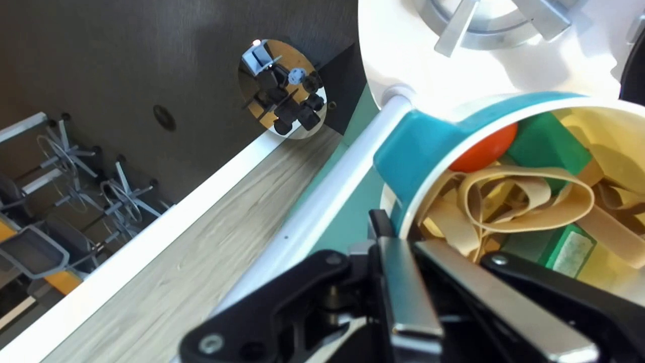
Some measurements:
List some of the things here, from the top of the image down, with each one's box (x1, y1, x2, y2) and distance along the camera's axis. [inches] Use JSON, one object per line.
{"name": "black office chair", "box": [18, 113, 101, 180], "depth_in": 141.5}
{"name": "black office chair", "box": [100, 156, 163, 224], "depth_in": 140.7}
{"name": "black office chair", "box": [0, 173, 34, 225], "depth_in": 119.0}
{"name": "black office chair", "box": [0, 216, 100, 279], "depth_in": 108.1}
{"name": "yellow block", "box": [0, 220, 82, 295], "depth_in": 127.4}
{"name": "black office chair", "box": [27, 279, 64, 309], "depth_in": 147.2}

